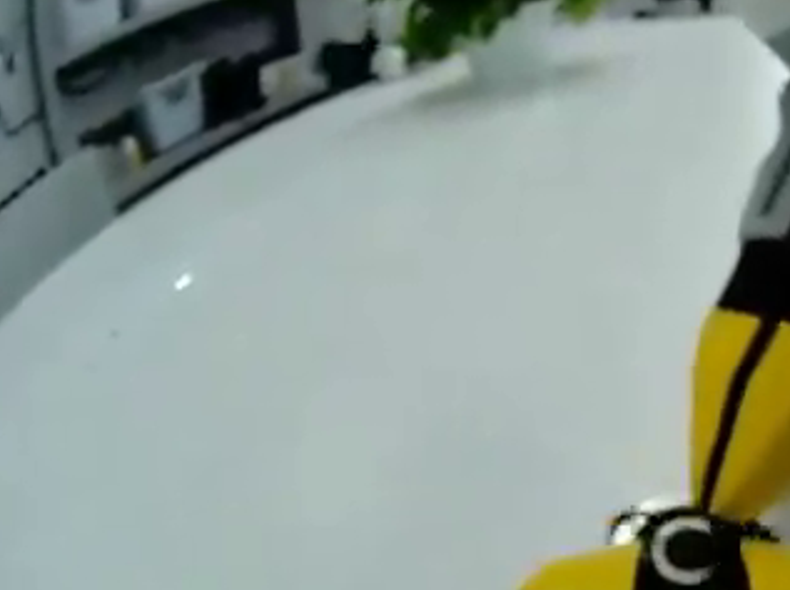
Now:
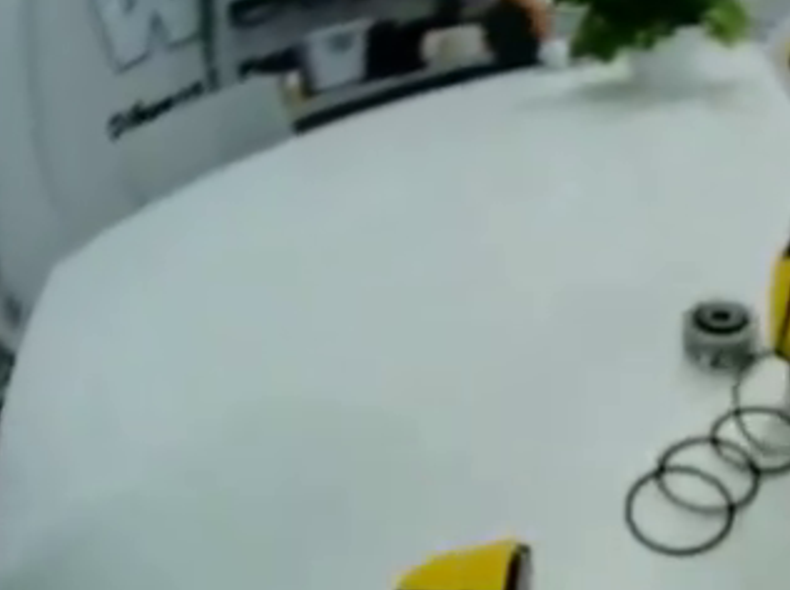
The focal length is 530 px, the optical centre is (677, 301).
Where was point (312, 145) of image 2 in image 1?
[131, 228]
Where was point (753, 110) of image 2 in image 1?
[616, 93]
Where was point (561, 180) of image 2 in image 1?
[380, 236]
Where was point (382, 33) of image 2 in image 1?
[217, 75]
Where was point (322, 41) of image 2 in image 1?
[157, 96]
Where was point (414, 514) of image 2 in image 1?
out of view
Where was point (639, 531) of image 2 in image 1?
out of view
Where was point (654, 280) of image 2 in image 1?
[534, 428]
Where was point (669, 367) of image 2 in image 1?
out of view
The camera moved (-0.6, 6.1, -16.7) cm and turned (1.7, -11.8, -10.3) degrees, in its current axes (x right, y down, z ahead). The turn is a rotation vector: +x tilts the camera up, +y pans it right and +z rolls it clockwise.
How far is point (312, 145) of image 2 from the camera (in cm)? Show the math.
Match in image 1: (131, 228)
Lens distortion: too large to triangulate
Depth by eye ≈ 80.3 cm
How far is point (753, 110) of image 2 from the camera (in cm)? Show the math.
Match in image 1: (616, 93)
Lens distortion: too large to triangulate
Depth by eye ≈ 81.2 cm
